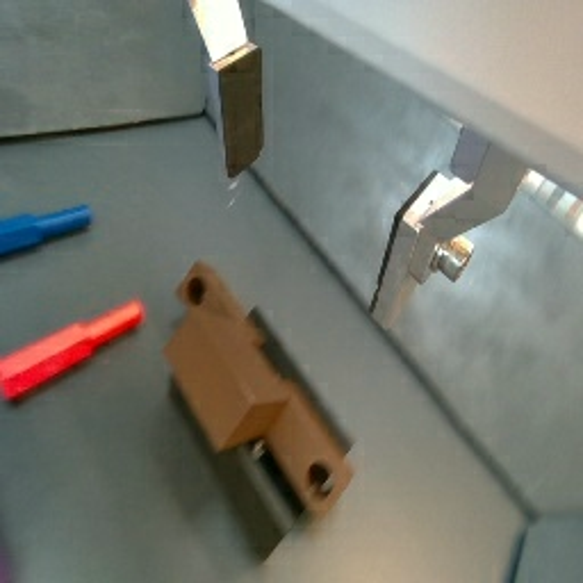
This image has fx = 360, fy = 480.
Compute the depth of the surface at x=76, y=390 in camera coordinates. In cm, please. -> 26.1 cm
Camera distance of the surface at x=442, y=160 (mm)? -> 427 mm
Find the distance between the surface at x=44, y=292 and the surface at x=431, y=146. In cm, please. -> 42.5 cm
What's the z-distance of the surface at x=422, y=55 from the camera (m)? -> 0.066 m
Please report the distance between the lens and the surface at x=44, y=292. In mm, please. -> 293 mm
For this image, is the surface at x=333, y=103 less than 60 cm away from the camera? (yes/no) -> yes
